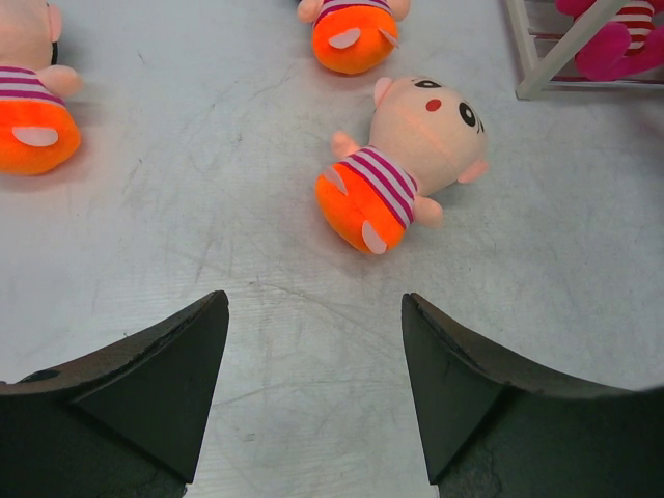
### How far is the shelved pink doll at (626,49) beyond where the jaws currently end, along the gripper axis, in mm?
around 330 millimetres

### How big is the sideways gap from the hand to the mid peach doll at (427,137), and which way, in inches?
3 inches to the right

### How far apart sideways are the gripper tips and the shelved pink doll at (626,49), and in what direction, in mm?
291 millimetres to the right

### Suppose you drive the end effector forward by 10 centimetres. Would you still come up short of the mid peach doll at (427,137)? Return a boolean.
true

